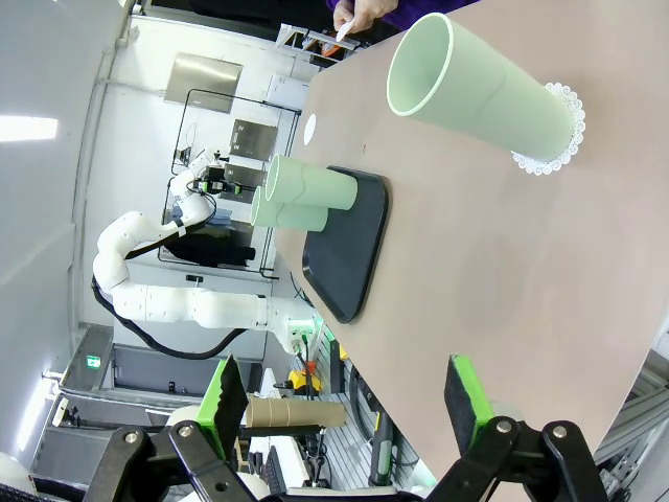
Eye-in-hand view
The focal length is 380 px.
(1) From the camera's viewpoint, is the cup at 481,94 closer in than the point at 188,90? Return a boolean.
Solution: True
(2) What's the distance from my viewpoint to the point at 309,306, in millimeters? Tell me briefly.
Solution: The point at 309,306 is at a depth of 1201 mm.
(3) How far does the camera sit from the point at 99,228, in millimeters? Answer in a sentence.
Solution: In this image, the depth of the point at 99,228 is roughly 3884 mm.
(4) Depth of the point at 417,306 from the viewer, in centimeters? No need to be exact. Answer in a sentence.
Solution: The distance between the lens and the point at 417,306 is 48 cm.
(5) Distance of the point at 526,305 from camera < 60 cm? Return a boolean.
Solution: True
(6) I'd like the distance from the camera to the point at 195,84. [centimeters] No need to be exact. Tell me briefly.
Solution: The depth of the point at 195,84 is 383 cm.
